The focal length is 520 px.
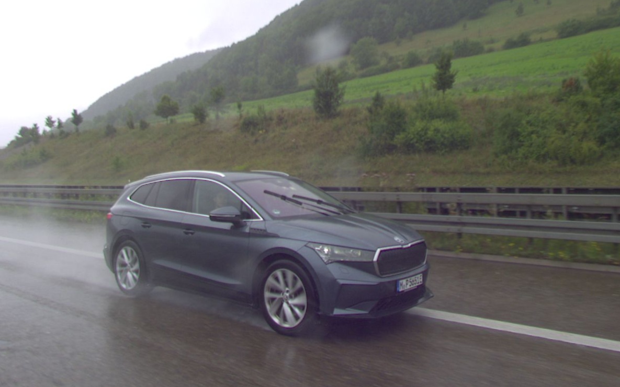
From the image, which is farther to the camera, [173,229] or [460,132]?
[460,132]

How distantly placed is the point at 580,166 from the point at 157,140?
58029mm

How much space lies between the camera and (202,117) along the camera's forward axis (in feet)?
242

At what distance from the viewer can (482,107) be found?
42611 millimetres

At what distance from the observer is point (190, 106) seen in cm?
7387

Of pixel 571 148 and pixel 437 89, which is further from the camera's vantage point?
pixel 437 89

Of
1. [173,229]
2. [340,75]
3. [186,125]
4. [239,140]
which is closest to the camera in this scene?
[173,229]

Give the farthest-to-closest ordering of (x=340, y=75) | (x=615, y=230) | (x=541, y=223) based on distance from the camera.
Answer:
1. (x=340, y=75)
2. (x=541, y=223)
3. (x=615, y=230)

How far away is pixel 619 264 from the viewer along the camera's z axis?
27.2 ft

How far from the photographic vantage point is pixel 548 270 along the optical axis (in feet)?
28.9

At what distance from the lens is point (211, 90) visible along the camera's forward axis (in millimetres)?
70250

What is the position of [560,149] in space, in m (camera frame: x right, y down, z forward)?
(14.30, -2.50, 30.35)

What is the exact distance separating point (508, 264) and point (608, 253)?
154 centimetres

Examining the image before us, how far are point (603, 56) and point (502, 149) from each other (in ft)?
26.6

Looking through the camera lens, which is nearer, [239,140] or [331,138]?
[331,138]

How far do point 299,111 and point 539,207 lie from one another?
4999 cm

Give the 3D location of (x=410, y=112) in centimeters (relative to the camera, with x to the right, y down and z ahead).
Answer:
(785, -625, 4097)

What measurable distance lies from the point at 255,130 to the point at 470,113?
25896 millimetres

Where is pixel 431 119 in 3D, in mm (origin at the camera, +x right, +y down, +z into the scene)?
(9042, -5399, 39008)

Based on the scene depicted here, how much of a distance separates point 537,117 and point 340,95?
76.7 ft

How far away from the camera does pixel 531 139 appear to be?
32.7 m

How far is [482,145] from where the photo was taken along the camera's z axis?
119ft

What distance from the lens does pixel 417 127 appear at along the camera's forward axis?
125ft
